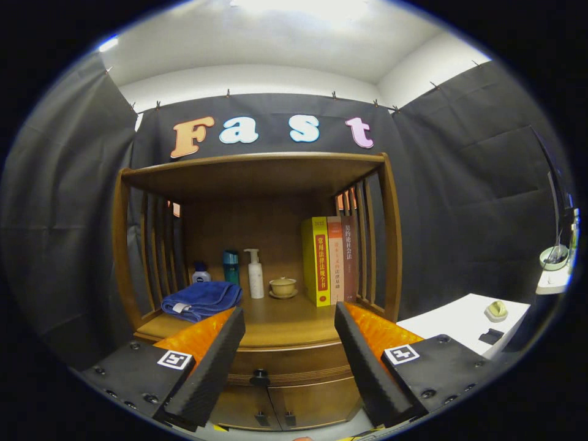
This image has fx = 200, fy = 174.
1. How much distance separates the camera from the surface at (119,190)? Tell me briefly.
Approximately 30.0 centimeters.
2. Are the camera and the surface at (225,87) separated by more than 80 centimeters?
yes
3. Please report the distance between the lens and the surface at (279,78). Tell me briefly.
About 137.9 centimeters from the camera.
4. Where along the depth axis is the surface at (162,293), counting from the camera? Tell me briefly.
Roughly 42.7 centimeters.
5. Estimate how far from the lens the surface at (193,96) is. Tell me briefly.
I'd say 117.3 centimeters.
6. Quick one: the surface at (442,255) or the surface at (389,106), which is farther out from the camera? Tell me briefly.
The surface at (389,106) is further.
